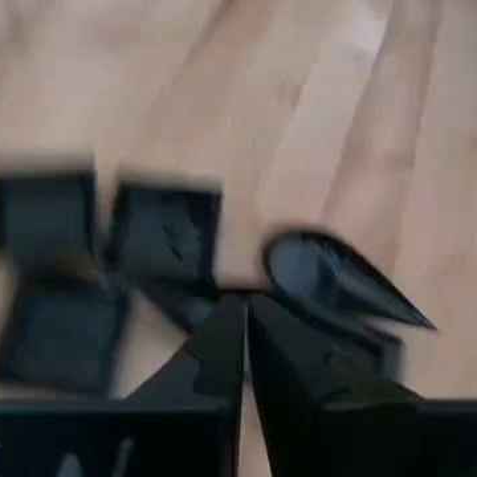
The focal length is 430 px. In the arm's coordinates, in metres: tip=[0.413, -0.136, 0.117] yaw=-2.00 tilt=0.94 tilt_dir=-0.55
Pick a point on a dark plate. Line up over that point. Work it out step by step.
Dark plate: pixel (183, 308)
Where the gripper would land: (191, 412)
Offset right in the picture ≈ -0.007 m
Offset up in the picture ≈ 0.046 m
Picture right, in the arm's axes = (cos(yaw), sin(yaw)) = (cos(-2.00), sin(-2.00)) = (-0.416, -0.909)
Picture up, in the arm's axes = (-sin(yaw), cos(yaw)) = (0.909, -0.416)
Move = offset right × picture right + offset up × picture up = -0.007 × (-0.416, -0.909) + 0.046 × (0.909, -0.416) = (0.045, -0.013) m
Goal = tip + move = (0.413, -0.136) + (0.045, -0.013) = (0.458, -0.149) m
Distance to move = √(0.045² + (-0.013)²) = 0.047 m
Lined up already (within 0.02 m)? 0.047 ≥ 0.02, so no
